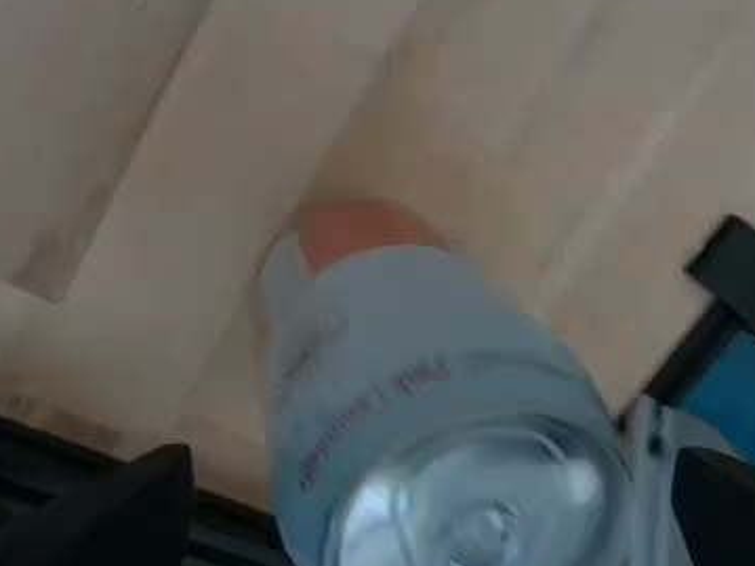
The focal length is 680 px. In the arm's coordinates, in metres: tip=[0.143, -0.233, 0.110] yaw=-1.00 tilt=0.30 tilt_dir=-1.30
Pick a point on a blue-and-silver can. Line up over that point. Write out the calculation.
Blue-and-silver can: at (415, 482)
Where the gripper would land: (446, 475)
Gap right in the image ≈ -0.006 m
Gap up in the image ≈ -0.001 m
Image right, in the arm's axes = (cos(yaw), sin(yaw)) = (cos(-1.00), sin(-1.00)) = (0.540, -0.841)
Image up, in the arm's axes = (-sin(yaw), cos(yaw)) = (0.841, 0.540)
Move = gap right * image right + gap up * image up = -0.006 * (0.540, -0.841) + (-0.001) * (0.841, 0.540) = (-0.004, 0.005) m
Target = tip + move = (0.143, -0.233) + (-0.004, 0.005) = (0.139, -0.228) m
Length of the move = sqrt((-0.004)^2 + 0.005^2) = 0.006 m
Lined up to begin with (within 0.02 m)? 0.006 < 0.02, so yes
